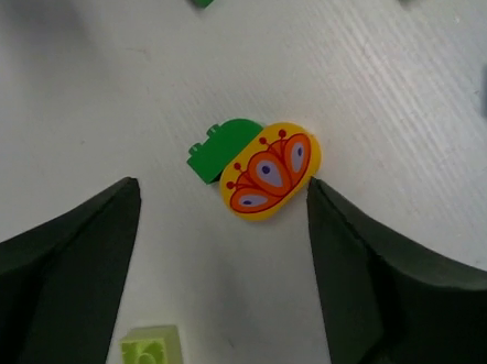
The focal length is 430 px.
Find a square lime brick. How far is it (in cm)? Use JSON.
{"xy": [151, 353], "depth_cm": 27.1}
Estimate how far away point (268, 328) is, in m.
0.275
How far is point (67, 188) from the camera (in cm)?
31.2
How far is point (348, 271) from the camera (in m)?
0.098
